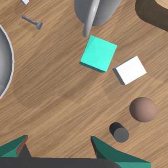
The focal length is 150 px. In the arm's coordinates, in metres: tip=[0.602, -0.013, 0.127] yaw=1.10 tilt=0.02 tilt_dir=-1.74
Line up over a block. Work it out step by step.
Block: pixel (129, 70)
Spot straight below the gripper: (64, 110)
Offset right in the picture ≈ 0.109 m
Offset up in the picture ≈ 0.074 m
Picture right, in the arm's axes = (cos(yaw), sin(yaw)) = (cos(1.10), sin(1.10)) = (0.454, 0.891)
Picture up, in the arm's axes = (-sin(yaw), cos(yaw)) = (-0.891, 0.454)
Move = offset right × picture right + offset up × picture up = 0.109 × (0.454, 0.891) + 0.074 × (-0.891, 0.454) = (-0.016, 0.131) m
Target = tip + move = (0.602, -0.013) + (-0.016, 0.131) = (0.586, 0.118) m
Distance to move = √((-0.016)² + 0.131²) = 0.132 m
Lined up before the move (within 0.02 m)? 0.132 ≥ 0.02, so no
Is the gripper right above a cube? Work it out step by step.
Cube: pixel (98, 54)
Spot straight below the gripper: (64, 110)
Offset right in the picture ≈ 0.053 m
Offset up in the picture ≈ 0.098 m
Picture right, in the arm's axes = (cos(yaw), sin(yaw)) = (cos(1.10), sin(1.10)) = (0.454, 0.891)
Picture up, in the arm's axes = (-sin(yaw), cos(yaw)) = (-0.891, 0.454)
Move = offset right × picture right + offset up × picture up = 0.053 × (0.454, 0.891) + 0.098 × (-0.891, 0.454) = (-0.063, 0.092) m
Target = tip + move = (0.602, -0.013) + (-0.063, 0.092) = (0.539, 0.079) m
Distance to move = √((-0.063)² + 0.092²) = 0.112 m
Lined up (within 0.02 m)? 0.112 ≥ 0.02, so no
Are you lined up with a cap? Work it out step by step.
Cap: pixel (119, 132)
Spot straight below the gripper: (64, 110)
Offset right in the picture ≈ 0.092 m
Offset up in the picture ≈ -0.029 m
Picture right, in the arm's axes = (cos(yaw), sin(yaw)) = (cos(1.10), sin(1.10)) = (0.454, 0.891)
Picture up, in the arm's axes = (-sin(yaw), cos(yaw)) = (-0.891, 0.454)
Move = offset right × picture right + offset up × picture up = 0.092 × (0.454, 0.891) + (-0.029) × (-0.891, 0.454) = (0.068, 0.069) m
Target = tip + move = (0.602, -0.013) + (0.068, 0.069) = (0.670, 0.056) m
Distance to move = √(0.068² + 0.069²) = 0.097 m
Lined up (within 0.02 m)? 0.097 ≥ 0.02, so no
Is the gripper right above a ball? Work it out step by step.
Ball: pixel (143, 109)
Spot straight below the gripper: (64, 110)
Offset right in the picture ≈ 0.126 m
Offset up in the picture ≈ 0.012 m
Picture right, in the arm's axes = (cos(yaw), sin(yaw)) = (cos(1.10), sin(1.10)) = (0.454, 0.891)
Picture up, in the arm's axes = (-sin(yaw), cos(yaw)) = (-0.891, 0.454)
Move = offset right × picture right + offset up × picture up = 0.126 × (0.454, 0.891) + 0.012 × (-0.891, 0.454) = (0.047, 0.118) m
Target = tip + move = (0.602, -0.013) + (0.047, 0.118) = (0.649, 0.105) m
Distance to move = √(0.047² + 0.118²) = 0.127 m
Lined up (within 0.02 m)? 0.127 ≥ 0.02, so no
